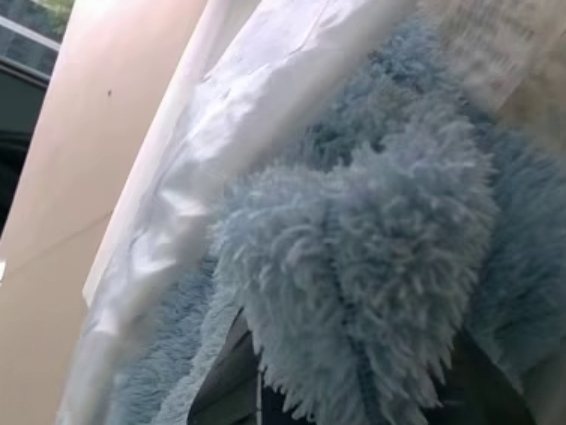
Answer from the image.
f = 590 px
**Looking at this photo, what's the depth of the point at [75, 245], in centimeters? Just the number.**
34.8

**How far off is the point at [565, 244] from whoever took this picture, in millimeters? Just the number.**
79

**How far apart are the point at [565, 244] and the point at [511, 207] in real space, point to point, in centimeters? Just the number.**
0.8

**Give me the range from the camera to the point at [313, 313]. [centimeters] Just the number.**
6.0

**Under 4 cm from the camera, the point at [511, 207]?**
No.

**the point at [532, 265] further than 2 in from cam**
Yes.

